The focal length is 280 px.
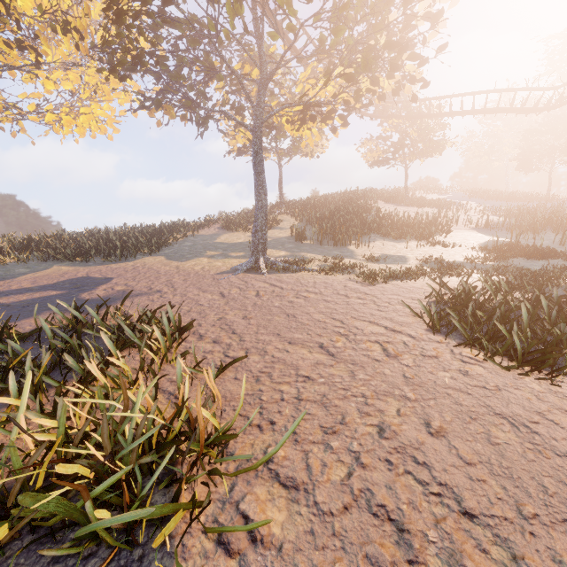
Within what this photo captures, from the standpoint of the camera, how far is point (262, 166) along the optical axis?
1353 cm

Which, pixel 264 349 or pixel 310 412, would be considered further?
pixel 264 349

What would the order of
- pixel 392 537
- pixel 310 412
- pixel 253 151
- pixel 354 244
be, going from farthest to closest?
pixel 354 244 > pixel 253 151 > pixel 310 412 > pixel 392 537

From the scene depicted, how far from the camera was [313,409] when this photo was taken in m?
4.09

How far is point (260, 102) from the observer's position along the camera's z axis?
519 inches

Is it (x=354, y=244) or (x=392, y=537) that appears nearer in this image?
(x=392, y=537)

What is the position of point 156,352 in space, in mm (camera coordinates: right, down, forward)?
(-2204, 1190, 4914)

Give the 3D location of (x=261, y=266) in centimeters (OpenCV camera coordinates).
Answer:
(-97, -77, 1270)

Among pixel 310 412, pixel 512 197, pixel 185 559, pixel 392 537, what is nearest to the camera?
pixel 185 559

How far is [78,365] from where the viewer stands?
4.55 metres

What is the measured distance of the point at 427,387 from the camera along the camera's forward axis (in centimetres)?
462

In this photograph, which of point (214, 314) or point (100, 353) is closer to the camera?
point (100, 353)

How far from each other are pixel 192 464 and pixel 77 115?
23.6 m

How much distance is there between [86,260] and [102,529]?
1556 cm

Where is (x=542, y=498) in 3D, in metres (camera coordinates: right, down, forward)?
(2.71, 2.24, 2.96)

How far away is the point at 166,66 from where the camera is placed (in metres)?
11.5

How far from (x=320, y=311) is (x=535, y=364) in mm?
4651

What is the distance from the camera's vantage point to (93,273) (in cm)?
1277

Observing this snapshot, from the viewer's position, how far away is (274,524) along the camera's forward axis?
2.64 meters

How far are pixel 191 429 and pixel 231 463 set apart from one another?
612 mm

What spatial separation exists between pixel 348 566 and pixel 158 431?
227 centimetres

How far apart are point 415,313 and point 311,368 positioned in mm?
3840

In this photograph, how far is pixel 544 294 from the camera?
26.5 ft
